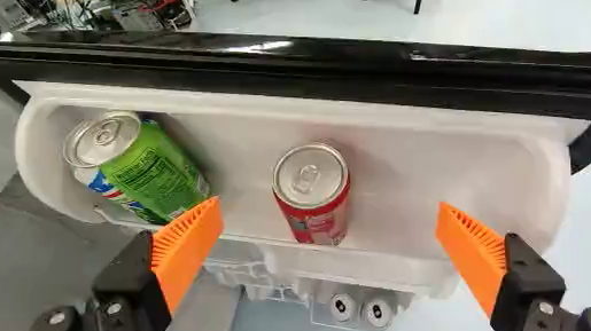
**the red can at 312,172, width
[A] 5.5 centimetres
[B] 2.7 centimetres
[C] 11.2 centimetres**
[A] 5.5 centimetres

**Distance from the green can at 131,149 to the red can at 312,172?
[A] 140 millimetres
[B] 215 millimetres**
[A] 140 millimetres

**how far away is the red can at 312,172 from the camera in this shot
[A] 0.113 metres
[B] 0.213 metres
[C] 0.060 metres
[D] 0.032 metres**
[B] 0.213 metres

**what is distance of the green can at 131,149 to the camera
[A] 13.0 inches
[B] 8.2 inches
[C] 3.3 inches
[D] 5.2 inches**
[B] 8.2 inches

